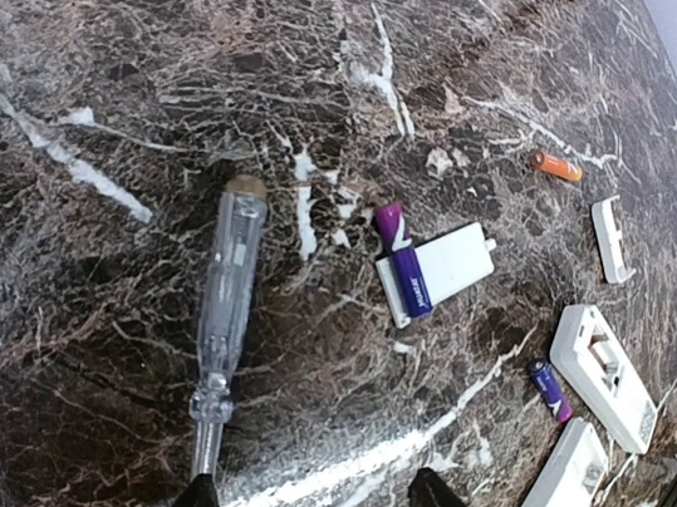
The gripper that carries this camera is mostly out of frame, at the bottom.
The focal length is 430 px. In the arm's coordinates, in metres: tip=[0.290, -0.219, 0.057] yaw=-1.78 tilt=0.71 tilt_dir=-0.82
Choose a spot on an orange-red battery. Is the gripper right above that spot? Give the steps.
Orange-red battery: at (544, 162)
Spot straight below the gripper: (254, 447)
Offset right in the picture ≈ 0.156 m
Offset up in the picture ≈ 0.122 m
Picture right, in the arm's axes = (cos(yaw), sin(yaw)) = (cos(-1.78), sin(-1.78)) = (-0.208, -0.978)
Picture up, in the arm's axes = (-sin(yaw), cos(yaw)) = (0.978, -0.208)
Move = offset right * picture right + offset up * picture up = 0.156 * (-0.208, -0.978) + 0.122 * (0.978, -0.208) = (0.087, -0.178) m
Goal = tip + move = (0.290, -0.219) + (0.087, -0.178) = (0.377, -0.397) m
Length of the move = sqrt(0.087^2 + (-0.178)^2) = 0.198 m
Lined up (within 0.02 m)? 0.198 >= 0.02, so no
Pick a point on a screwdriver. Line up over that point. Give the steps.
Screwdriver: at (243, 206)
Spot straight below the gripper: (254, 447)
Offset right in the picture ≈ -0.006 m
Offset up in the picture ≈ 0.076 m
Picture right, in the arm's axes = (cos(yaw), sin(yaw)) = (cos(-1.78), sin(-1.78)) = (-0.208, -0.978)
Picture up, in the arm's axes = (-sin(yaw), cos(yaw)) = (0.978, -0.208)
Move = offset right * picture right + offset up * picture up = -0.006 * (-0.208, -0.978) + 0.076 * (0.978, -0.208) = (0.076, -0.010) m
Goal = tip + move = (0.290, -0.219) + (0.076, -0.010) = (0.366, -0.229) m
Length of the move = sqrt(0.076^2 + (-0.010)^2) = 0.077 m
Already lined up (within 0.02 m)? 0.077 >= 0.02, so no
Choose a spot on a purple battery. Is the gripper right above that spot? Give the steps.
Purple battery: at (389, 218)
Spot straight below the gripper: (254, 447)
Offset right in the picture ≈ 0.048 m
Offset up in the picture ≈ 0.078 m
Picture right, in the arm's axes = (cos(yaw), sin(yaw)) = (cos(-1.78), sin(-1.78)) = (-0.208, -0.978)
Picture up, in the arm's axes = (-sin(yaw), cos(yaw)) = (0.978, -0.208)
Move = offset right * picture right + offset up * picture up = 0.048 * (-0.208, -0.978) + 0.078 * (0.978, -0.208) = (0.066, -0.063) m
Goal = tip + move = (0.290, -0.219) + (0.066, -0.063) = (0.356, -0.282) m
Length of the move = sqrt(0.066^2 + (-0.063)^2) = 0.091 m
Lined up (within 0.02 m)? 0.091 >= 0.02, so no
